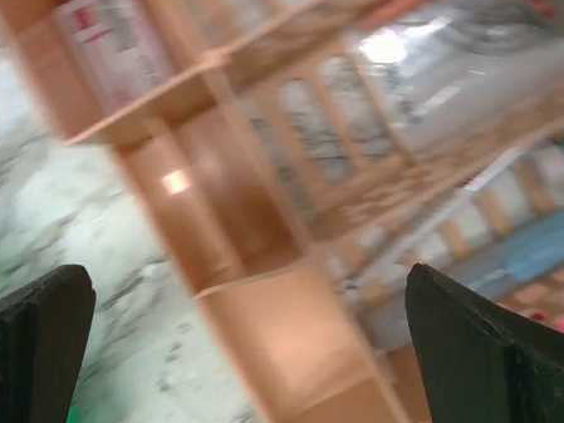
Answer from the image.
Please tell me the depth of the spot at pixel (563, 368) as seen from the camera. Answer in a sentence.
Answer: It's about 0.077 m away.
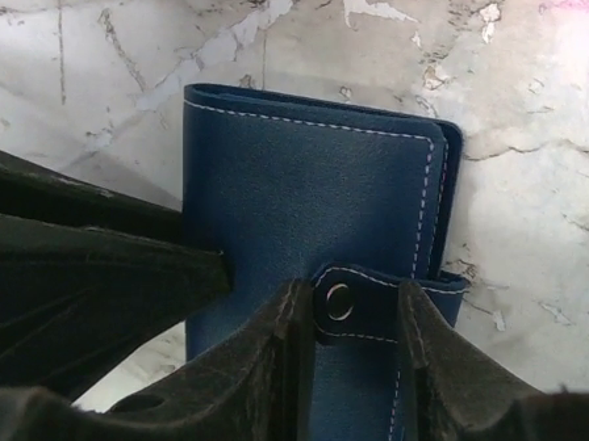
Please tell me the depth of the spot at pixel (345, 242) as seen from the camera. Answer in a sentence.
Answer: It's about 0.148 m away.
